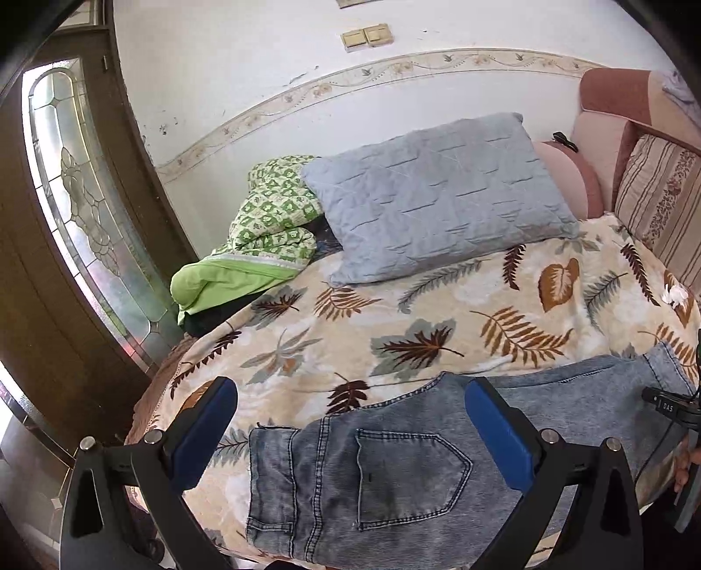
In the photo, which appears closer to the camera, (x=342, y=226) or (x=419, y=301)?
(x=419, y=301)

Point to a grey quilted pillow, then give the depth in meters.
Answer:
(438,197), 0.572 meters

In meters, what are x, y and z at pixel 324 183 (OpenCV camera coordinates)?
(-0.067, -0.313, 0.667)

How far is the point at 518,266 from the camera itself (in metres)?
0.51

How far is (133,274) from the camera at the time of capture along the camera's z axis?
2.698 ft

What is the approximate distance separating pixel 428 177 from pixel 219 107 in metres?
0.92

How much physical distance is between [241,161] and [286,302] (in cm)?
71.7

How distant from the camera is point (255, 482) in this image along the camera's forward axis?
27.4cm

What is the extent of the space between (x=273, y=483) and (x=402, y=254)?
0.50 m

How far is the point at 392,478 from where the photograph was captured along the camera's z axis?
0.24 metres

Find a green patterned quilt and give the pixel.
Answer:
(271, 219)

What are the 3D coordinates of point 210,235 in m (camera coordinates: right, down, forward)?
(-0.698, -0.330, 1.191)

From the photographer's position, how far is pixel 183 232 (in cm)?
109.0

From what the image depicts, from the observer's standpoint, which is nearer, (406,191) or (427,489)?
(427,489)

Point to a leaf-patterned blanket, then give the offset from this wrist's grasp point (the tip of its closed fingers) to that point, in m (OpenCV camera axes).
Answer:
(394, 307), offset (0.091, -0.023, 0.408)

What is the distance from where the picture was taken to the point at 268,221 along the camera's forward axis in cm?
69.7

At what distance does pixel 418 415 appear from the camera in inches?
12.32

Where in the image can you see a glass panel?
[65, 219]

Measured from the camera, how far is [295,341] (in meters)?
0.54

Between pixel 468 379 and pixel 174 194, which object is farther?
pixel 174 194

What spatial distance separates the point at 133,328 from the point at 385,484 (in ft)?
3.43
